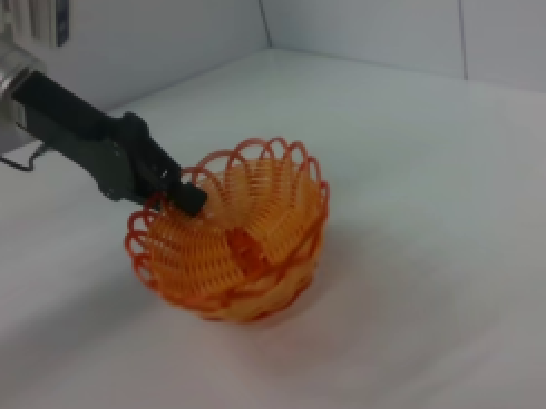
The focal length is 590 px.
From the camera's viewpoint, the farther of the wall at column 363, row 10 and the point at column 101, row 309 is the wall at column 363, row 10.
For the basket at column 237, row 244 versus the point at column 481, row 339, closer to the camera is the point at column 481, row 339.
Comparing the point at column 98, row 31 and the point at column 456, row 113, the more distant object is the point at column 98, row 31.
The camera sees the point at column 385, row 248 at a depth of 387 mm.
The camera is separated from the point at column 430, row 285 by 344 mm.
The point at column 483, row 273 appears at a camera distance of 342 mm.
